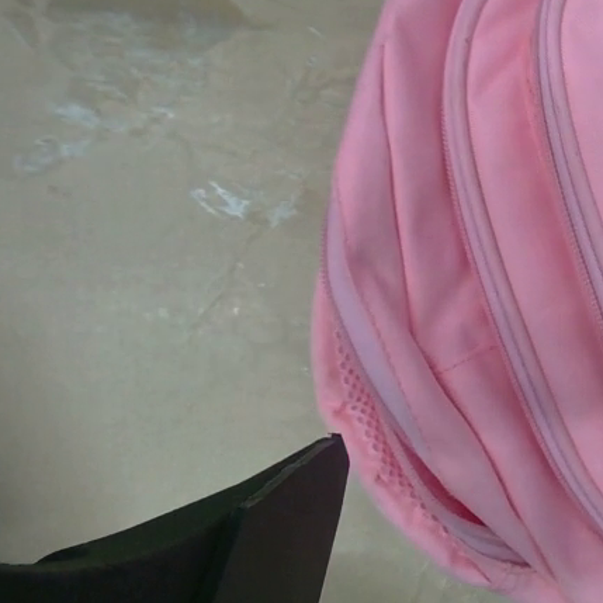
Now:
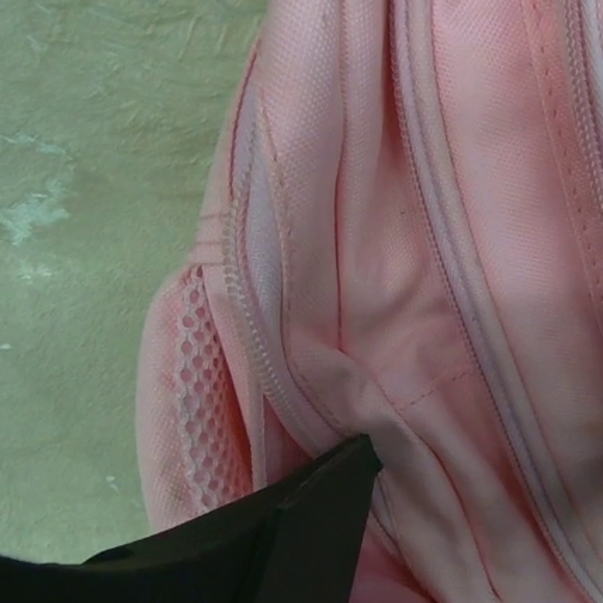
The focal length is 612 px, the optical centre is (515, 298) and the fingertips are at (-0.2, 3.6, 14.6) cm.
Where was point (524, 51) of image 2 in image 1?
[524, 117]
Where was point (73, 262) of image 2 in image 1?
[298, 240]
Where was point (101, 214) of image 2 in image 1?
[312, 213]
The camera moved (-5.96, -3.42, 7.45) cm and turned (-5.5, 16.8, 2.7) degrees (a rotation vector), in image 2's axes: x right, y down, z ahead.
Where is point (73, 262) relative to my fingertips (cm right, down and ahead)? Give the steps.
Match in image 1: (298, 240)
Lens distortion: small
With the camera's turn undone = (298, 240) rotated by (5.5, -16.8, -2.7) degrees = (55, 181)
Shift in y = 181 - 262 = -81 px
Pixels from centre = 181 - 298 = -117 px
Depth = (focal length × move down - pixels from centre × move ahead) / shift = (612 × (-3.42) - (-117) × 7.45) / (-81) = (-2093.04 - (-871.65)) / (-81) = -1221.39 / (-81) = 15.1 cm
Right of the camera = (x - centre x) × depth / focal length = (73 - 515) × 15.1 / 612 = -10.9 cm
Down from the camera = (y - centre y) × depth / focal length = (262 - 298) × 15.1 / 612 = -0.9 cm
From the fingertips = (right, down, depth) - fingertips = (-10.9, -0.9, 15.1) - (-0.2, 3.6, 14.6) = (-10.7, -4.5, 0.5) cm
Between the fingers? no
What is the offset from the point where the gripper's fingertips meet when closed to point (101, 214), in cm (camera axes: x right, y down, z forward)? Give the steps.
Match in image 1: (312, 213)
Lens distortion: small
With the camera's turn undone = (312, 213) rotated by (5.5, -16.8, -2.7) degrees = (71, 149)
Shift in y = 149 - 214 = -65 px
Pixels from centre = 149 - 298 = -149 px
Depth = (focal length × move down - pixels from centre × move ahead) / shift = (612 × (-3.42) - (-149) × 7.45) / (-65) = (-2093.04 - (-1110.05)) / (-65) = -982.99 / (-65) = 15.1 cm
Right of the camera = (x - centre x) × depth / focal length = (101 - 515) × 15.1 / 612 = -10.2 cm
Down from the camera = (y - centre y) × depth / focal length = (214 - 298) × 15.1 / 612 = -2.1 cm
From the fingertips = (right, down, depth) - fingertips = (-10.2, -2.1, 15.1) - (-0.2, 3.6, 14.6) = (-10.0, -5.7, 0.5) cm
Between the fingers? no
